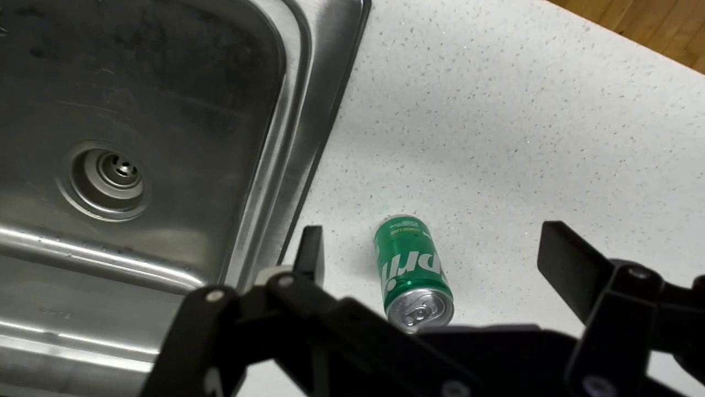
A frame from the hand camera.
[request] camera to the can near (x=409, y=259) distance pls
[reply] 337 millimetres
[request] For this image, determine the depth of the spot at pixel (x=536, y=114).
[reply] 351 millimetres
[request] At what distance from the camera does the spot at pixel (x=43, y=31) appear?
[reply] 415 millimetres
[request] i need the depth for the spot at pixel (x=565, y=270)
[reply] 143 millimetres
